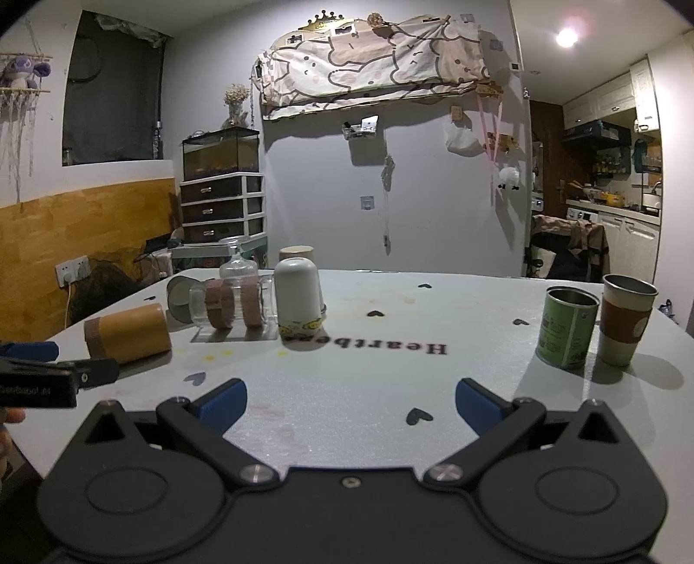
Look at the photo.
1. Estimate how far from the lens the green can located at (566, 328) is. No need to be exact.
roughly 31 cm
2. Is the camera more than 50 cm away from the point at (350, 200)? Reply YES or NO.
YES
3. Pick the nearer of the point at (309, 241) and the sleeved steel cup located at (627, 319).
the sleeved steel cup located at (627, 319)
